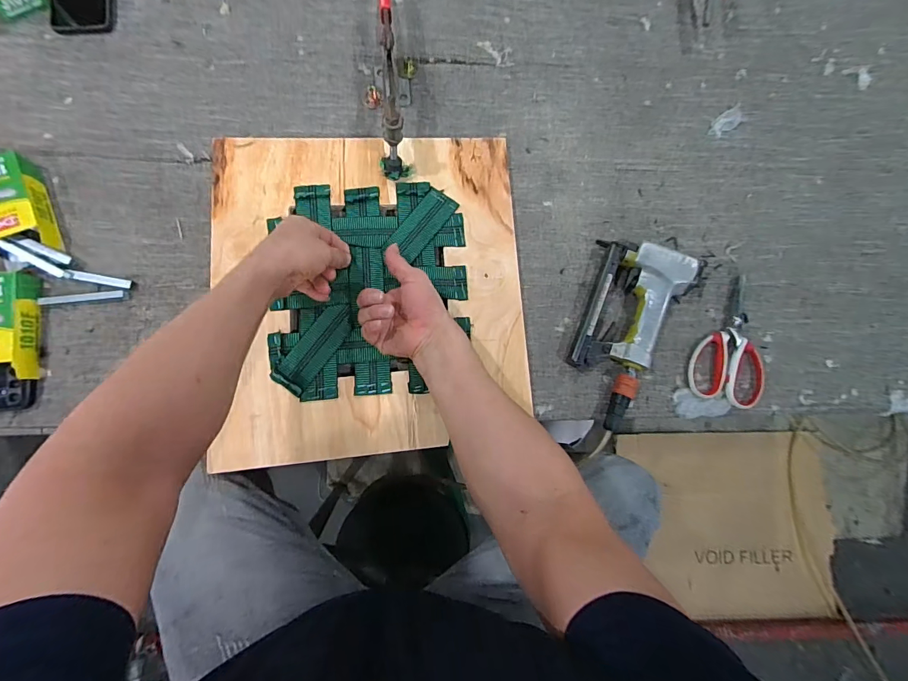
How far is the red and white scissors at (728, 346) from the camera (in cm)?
57.5
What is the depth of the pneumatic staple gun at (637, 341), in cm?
54.8
